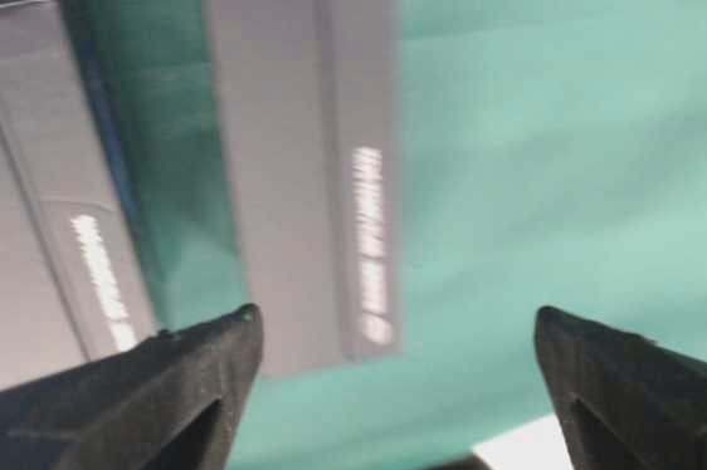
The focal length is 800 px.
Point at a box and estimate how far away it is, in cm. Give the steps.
Position in the image: (315, 189)
Opposite edges: (232, 189), (393, 182)
Apparent span = √((393 - 232)² + (189 - 182)²) = 161 px
Physical span ≈ 5.0 cm
Depth = focal length × physical span / apparent span = 800 × 5.0 / 161 = 24.8 cm
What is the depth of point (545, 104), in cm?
34.9
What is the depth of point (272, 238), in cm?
25.3
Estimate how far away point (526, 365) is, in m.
0.43
